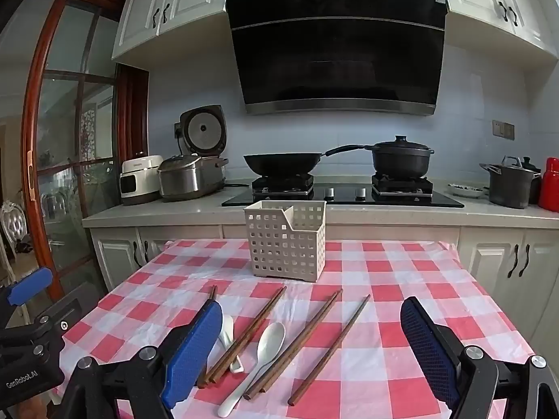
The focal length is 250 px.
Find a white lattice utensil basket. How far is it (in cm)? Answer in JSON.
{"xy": [286, 244], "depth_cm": 47.6}
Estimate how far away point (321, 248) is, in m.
0.50
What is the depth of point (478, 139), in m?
1.07
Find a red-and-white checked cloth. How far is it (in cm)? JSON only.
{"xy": [371, 413], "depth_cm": 21.0}
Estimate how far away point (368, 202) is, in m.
0.74
